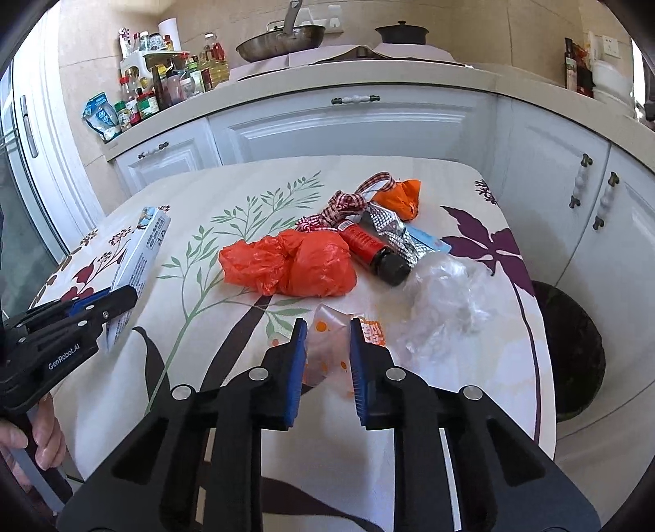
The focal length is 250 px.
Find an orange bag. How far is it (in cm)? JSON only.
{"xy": [292, 263], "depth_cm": 16.9}
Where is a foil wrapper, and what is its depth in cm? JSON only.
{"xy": [385, 220], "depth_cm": 20.1}
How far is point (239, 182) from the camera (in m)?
0.384
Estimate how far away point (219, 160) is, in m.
0.632
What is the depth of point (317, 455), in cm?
10.2
